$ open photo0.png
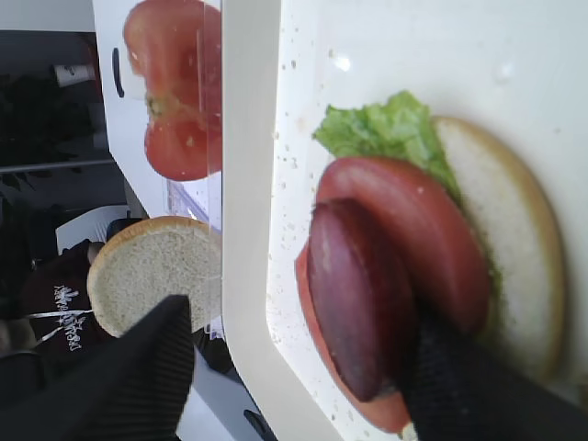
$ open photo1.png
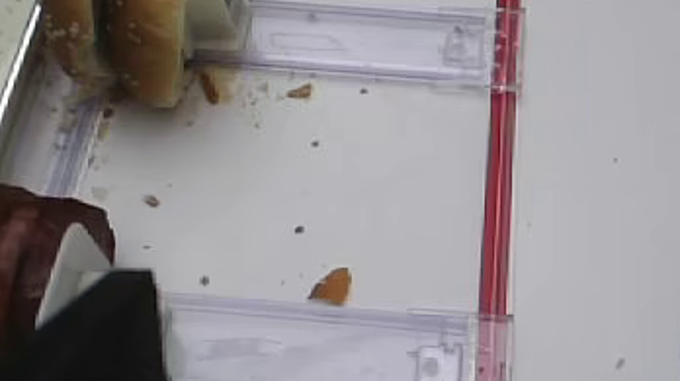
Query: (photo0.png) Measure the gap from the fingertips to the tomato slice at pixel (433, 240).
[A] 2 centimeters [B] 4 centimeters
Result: B
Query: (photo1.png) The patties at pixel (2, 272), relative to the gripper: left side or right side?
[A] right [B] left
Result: B
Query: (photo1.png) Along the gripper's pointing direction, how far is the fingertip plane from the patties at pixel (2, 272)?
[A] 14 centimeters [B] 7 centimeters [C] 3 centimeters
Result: A
